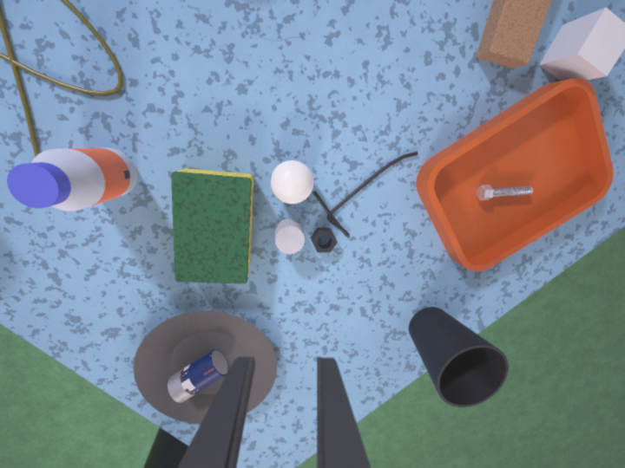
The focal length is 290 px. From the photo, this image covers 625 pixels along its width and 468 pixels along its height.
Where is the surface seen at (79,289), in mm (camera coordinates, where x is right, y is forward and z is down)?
(-254, 319, 60)

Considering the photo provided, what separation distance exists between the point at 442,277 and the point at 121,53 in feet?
1.369

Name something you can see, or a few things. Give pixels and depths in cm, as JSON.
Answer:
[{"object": "plate", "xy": [191, 346], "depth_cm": 35.3}, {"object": "battery", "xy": [198, 376], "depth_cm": 33.0}, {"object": "ball", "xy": [292, 182], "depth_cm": 27.3}, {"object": "bottle", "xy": [72, 178], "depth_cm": 21.1}, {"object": "nut", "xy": [328, 245], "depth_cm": 33.2}, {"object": "sponge", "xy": [212, 225], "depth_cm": 27.9}]

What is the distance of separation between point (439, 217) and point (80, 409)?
5.077 ft

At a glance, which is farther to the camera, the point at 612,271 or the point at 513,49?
the point at 612,271

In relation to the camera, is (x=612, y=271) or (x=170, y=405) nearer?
(x=170, y=405)

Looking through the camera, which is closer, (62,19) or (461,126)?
(62,19)

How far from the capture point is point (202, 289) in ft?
1.108

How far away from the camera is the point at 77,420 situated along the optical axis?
118.6 cm

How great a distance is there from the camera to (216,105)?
0.931ft

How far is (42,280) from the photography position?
0.311 meters

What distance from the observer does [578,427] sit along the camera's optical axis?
1610 mm

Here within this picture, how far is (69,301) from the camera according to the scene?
0.322 meters

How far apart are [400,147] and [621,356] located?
2.017 metres

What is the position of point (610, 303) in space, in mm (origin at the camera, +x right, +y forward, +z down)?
(1399, 1372, 328)

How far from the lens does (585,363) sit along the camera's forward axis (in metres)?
1.468

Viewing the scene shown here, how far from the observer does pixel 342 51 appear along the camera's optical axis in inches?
11.19

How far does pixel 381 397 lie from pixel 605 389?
75.82 inches
